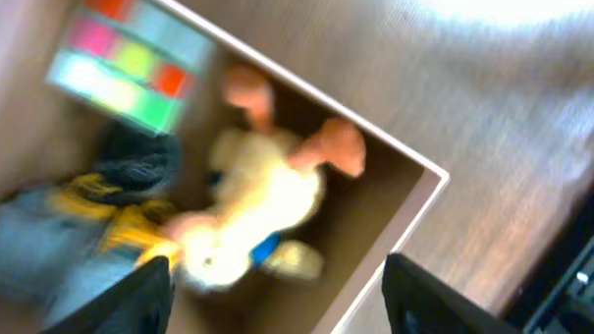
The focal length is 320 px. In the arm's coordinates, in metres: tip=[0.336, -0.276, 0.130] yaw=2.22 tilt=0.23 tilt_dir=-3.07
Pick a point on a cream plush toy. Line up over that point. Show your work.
Cream plush toy: at (267, 192)
Where the gripper would land: (261, 178)
Error right in the image ≈ 0.003 m
Error up in the image ≈ -0.007 m
Image right, in the arm's axes = (cos(yaw), sin(yaw)) = (cos(2.22), sin(2.22)) = (-0.605, 0.797)
Image up, in the arm's axes = (-sin(yaw), cos(yaw)) = (-0.797, -0.605)
Move = error right × image right + error up × image up = 0.003 × (-0.605, 0.797) + (-0.007) × (-0.797, -0.605) = (0.004, 0.007) m
Goal = tip + move = (0.336, -0.276) + (0.004, 0.007) = (0.340, -0.269) m
Distance to move = √(0.004² + 0.007²) = 0.008 m
Lined up before moving (within 0.02 m)? 0.008 < 0.02, so yes
